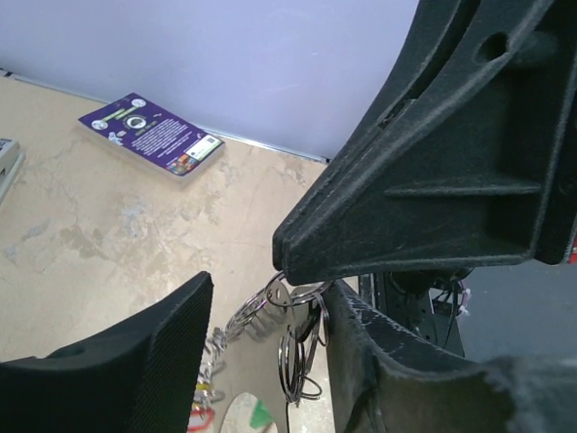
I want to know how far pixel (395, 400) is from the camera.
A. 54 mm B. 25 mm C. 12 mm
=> A
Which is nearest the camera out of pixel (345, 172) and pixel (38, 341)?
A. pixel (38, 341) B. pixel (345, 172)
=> B
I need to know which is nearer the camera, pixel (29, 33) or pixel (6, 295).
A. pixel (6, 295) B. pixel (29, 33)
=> A
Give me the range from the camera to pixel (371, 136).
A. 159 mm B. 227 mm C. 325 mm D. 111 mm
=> D
